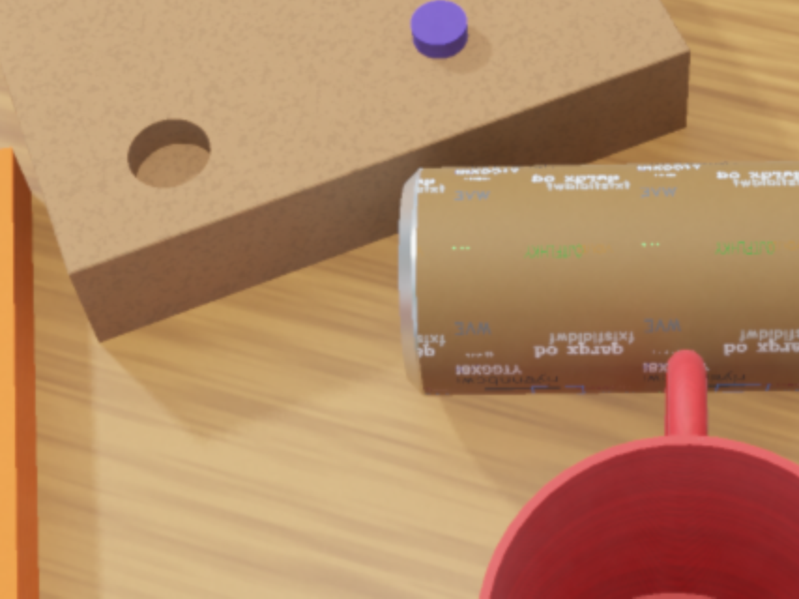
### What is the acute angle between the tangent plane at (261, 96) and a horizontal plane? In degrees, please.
0

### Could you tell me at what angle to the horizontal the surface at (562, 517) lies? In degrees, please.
90

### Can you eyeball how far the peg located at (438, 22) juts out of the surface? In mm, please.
8

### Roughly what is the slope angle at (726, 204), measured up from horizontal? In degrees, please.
6

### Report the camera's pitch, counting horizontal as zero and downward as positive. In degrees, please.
59

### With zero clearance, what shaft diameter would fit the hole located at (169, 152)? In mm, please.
26

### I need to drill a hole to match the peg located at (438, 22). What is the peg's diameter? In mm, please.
18

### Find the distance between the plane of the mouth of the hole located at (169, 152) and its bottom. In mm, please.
13

